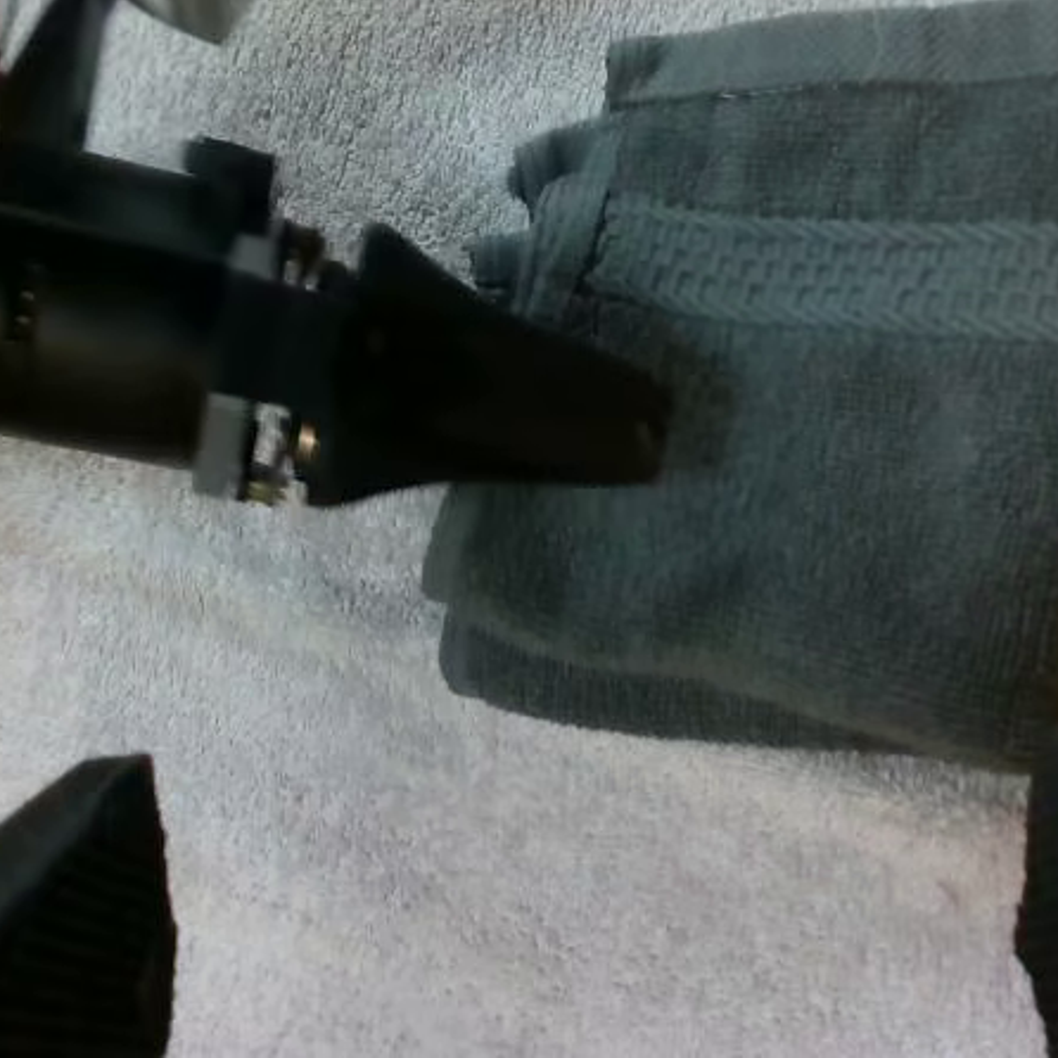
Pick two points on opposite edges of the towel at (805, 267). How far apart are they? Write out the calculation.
True size ≈ 16.7 cm
Opposite edges: (736, 694), (847, 12)
Size in the image = sqrt((847 - 736)^2 + (694 - 12)^2) = 691 px
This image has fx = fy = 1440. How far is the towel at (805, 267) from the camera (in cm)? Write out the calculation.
Depth = focal length * true size / size in the image = 1440 * 16.7 / 691 = 34.8 cm
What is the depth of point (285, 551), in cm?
41.4
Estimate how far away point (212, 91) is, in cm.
44.8
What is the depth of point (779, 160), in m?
0.355
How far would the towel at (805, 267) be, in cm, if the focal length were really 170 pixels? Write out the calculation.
Depth = focal length * true size / size in the image = 170 * 16.7 / 691 = 4.1 cm
